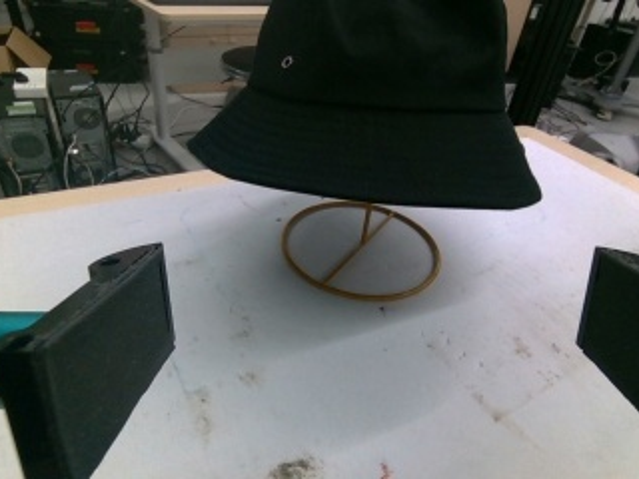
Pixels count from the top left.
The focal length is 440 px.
[request] Pixel (x=286, y=266) or the hat near (x=378, y=90): which one is farther away from the camera?
[reply] pixel (x=286, y=266)
[request] Pixel (x=624, y=442) or pixel (x=426, y=232): which one is farther away from the camera?
[reply] pixel (x=426, y=232)
[request] Pixel (x=134, y=118) or pixel (x=116, y=228): which one is farther away from the camera?
[reply] pixel (x=134, y=118)
[request] Pixel (x=440, y=336): more than 700 millimetres from the lens or not?
[reply] nope
[request] What depth does the camera see pixel (x=426, y=338) at?
[reply] roughly 348 millimetres
